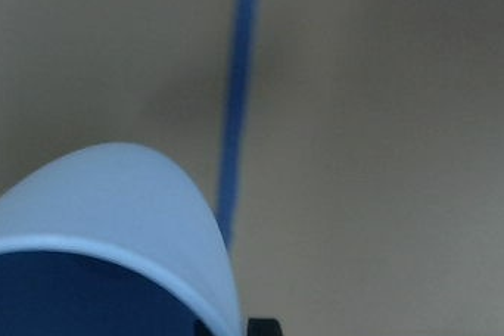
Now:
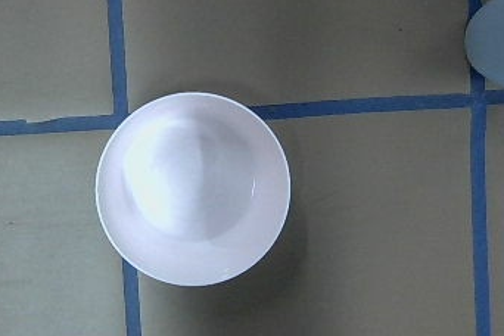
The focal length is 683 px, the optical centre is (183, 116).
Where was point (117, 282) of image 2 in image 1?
out of view
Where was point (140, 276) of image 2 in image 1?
out of view
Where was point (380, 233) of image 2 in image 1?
out of view
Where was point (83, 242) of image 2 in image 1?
out of view
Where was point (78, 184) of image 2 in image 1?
out of view
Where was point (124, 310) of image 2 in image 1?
out of view
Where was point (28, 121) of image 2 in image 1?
out of view
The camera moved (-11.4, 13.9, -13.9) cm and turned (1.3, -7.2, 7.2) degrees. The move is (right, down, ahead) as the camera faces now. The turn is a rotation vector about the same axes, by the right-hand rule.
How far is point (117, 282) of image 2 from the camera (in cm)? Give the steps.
In image 1: out of view, so can't triangulate
Estimated depth: about 46.4 cm
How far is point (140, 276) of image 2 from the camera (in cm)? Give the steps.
In image 1: out of view, so can't triangulate
Estimated depth: about 46.4 cm
